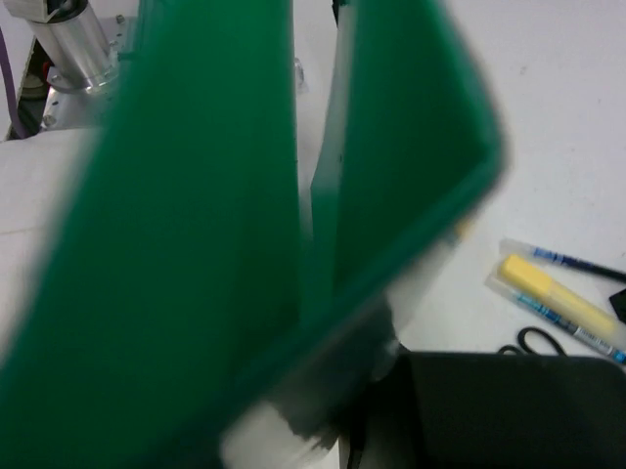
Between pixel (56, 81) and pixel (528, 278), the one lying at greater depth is pixel (56, 81).
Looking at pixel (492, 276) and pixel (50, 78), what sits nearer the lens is pixel (492, 276).
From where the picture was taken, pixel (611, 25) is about 54.6cm away.
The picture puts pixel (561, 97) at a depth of 47.3cm.
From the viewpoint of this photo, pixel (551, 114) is 45.7cm away.
